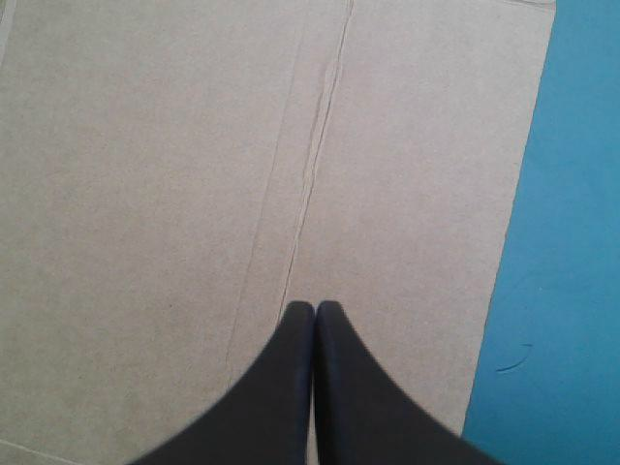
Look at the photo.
distance from camera to the point at x=194, y=157?

10.0 in

How far away does the point at x=608, y=17 sit from the point where this was shot?

9.2 in

distance camera the point at x=478, y=201

9.3 in

Is the point at x=146, y=162 out past 20 in from the camera?

no

How far does the point at x=110, y=146 lie from the point of view of this shot?

10.2 in

